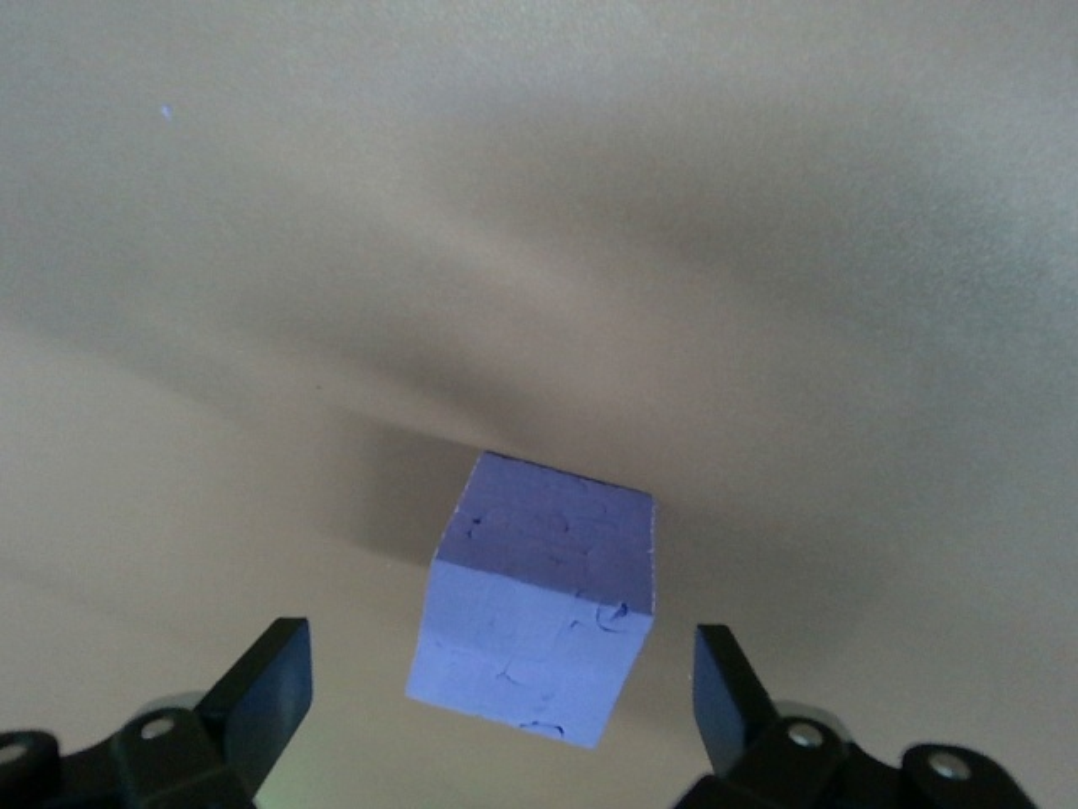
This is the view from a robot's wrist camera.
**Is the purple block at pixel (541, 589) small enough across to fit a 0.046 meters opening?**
no

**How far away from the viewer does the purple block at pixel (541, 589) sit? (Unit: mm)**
176 millimeters

